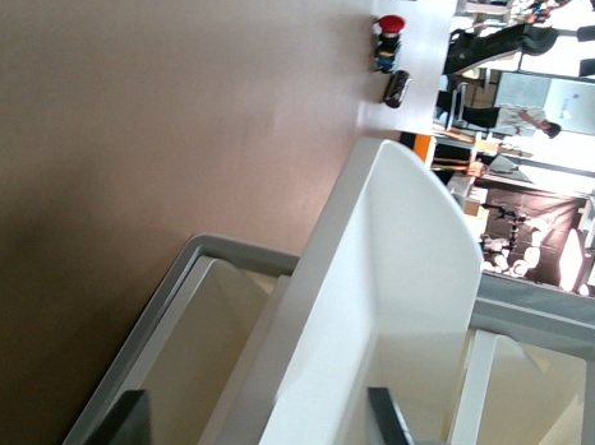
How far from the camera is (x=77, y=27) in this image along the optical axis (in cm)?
24.0

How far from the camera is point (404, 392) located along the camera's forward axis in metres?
0.324

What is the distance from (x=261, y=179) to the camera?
0.470 metres

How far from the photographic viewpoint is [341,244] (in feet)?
0.618

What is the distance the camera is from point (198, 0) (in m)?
0.322

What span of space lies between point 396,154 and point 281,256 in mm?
167

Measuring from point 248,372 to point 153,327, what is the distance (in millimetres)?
196

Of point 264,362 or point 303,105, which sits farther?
point 303,105

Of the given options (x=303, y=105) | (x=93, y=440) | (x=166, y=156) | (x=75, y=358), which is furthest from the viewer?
(x=303, y=105)

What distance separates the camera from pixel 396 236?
248 mm

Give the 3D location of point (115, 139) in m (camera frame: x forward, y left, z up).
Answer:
(0.282, 0.105, 0.048)

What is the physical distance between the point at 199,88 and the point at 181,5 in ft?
0.188

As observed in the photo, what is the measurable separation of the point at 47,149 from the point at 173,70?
10.6 centimetres

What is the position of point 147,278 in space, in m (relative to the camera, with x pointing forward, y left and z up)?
(0.342, 0.104, -0.039)

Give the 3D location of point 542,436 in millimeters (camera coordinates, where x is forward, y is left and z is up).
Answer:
(378, -187, -164)

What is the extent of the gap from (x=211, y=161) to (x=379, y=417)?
28.2 cm

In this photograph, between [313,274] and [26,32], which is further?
[26,32]

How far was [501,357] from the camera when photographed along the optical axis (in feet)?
1.044

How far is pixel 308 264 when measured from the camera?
7.17 inches

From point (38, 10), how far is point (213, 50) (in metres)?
0.146

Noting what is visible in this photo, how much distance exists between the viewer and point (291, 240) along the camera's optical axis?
0.590m

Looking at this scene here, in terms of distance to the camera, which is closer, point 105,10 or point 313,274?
point 313,274

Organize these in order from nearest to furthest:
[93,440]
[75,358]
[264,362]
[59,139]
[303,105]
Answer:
[93,440] < [264,362] < [59,139] < [75,358] < [303,105]
